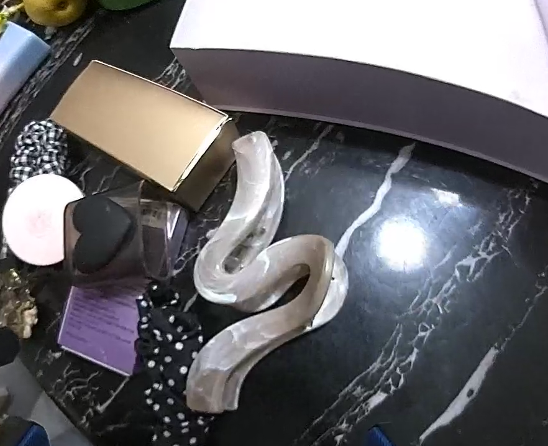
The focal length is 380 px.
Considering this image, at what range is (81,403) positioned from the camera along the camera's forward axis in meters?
0.196

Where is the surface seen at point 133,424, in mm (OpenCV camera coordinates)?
(-79, 115, 186)

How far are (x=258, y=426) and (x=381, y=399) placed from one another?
7.0 centimetres

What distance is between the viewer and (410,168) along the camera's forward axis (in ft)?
0.648

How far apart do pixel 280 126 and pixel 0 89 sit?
0.694 feet

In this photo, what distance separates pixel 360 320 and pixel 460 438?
82 mm

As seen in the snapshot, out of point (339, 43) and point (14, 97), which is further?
point (14, 97)

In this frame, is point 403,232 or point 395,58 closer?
point 395,58

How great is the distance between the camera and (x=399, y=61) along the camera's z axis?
0.141 metres

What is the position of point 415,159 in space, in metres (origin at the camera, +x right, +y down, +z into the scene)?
(0.077, -0.037, 0.197)

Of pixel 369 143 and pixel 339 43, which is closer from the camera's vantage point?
pixel 339 43

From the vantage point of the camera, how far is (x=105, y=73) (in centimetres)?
17.9

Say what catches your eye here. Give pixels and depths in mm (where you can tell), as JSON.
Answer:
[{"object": "black marble table", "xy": [430, 321], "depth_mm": 174}, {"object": "black heart-shaped sponge", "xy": [95, 241]}, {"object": "polka-dot scrunchie", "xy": [173, 377]}, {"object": "open lilac box", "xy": [400, 72]}, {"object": "gold box", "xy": [146, 132], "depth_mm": 165}]

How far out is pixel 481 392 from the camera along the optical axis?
0.512ft

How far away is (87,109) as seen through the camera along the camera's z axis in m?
0.176

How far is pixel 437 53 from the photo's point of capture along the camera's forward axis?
0.137m

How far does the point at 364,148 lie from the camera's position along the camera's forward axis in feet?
0.681

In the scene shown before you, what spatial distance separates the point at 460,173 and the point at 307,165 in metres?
0.086
